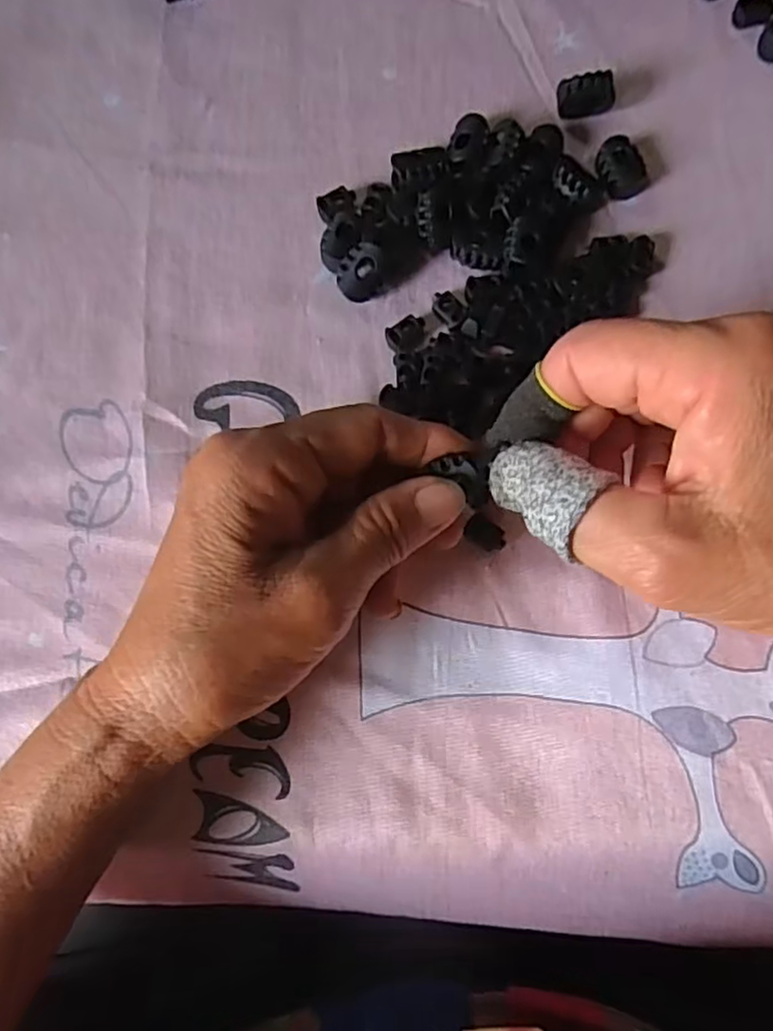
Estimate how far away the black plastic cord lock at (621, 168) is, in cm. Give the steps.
Endpoints: (606, 140), (637, 195)
Physical span ≈ 2.5 cm
Span in the image = √((637 - 606)² + (195 - 140)²) = 63 px
Focal length ≈ 660 px
Distance = focal length · physical span / span in the image = 660 · 2.5 / 63 = 26.2 cm
